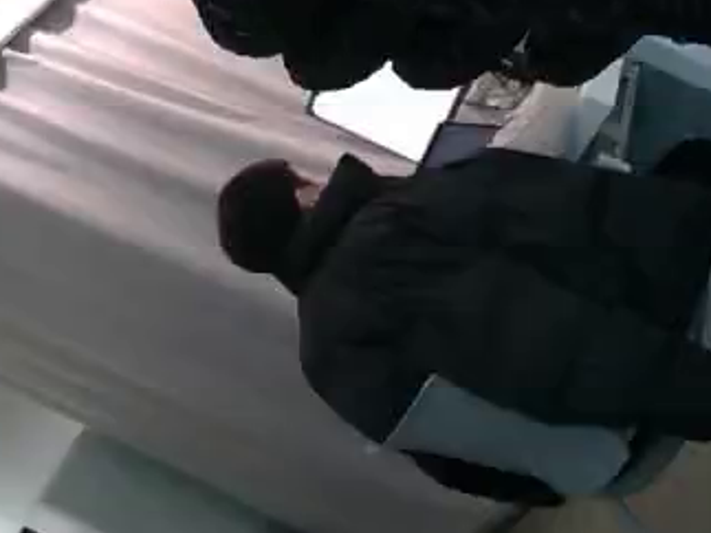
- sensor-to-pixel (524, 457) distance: 1179 millimeters
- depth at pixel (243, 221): 1435 millimeters
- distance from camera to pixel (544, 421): 1141 millimeters
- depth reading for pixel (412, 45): 123 millimeters
